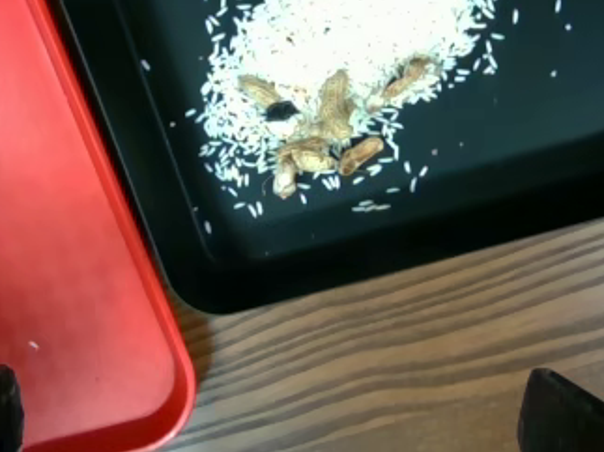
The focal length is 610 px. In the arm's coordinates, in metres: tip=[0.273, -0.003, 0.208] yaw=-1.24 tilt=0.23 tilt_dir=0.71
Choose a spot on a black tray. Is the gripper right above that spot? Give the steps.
Black tray: at (567, 148)
Going straight down, the gripper lands at: (309, 156)
Offset right in the image ≈ 0.124 m
Offset up in the image ≈ 0.006 m
Image right, in the arm's axes = (cos(yaw), sin(yaw)) = (cos(-1.24), sin(-1.24)) = (0.325, -0.946)
Image up, in the arm's axes = (-sin(yaw), cos(yaw)) = (0.946, 0.325)
Move = offset right × image right + offset up × image up = 0.124 × (0.325, -0.946) + 0.006 × (0.946, 0.325) = (0.046, -0.115) m
Target = tip + move = (0.273, -0.003) + (0.046, -0.115) = (0.319, -0.118) m
Length of the move = √(0.046² + (-0.115)²) = 0.124 m
Lined up (within 0.02 m)? 0.124 ≥ 0.02, so no
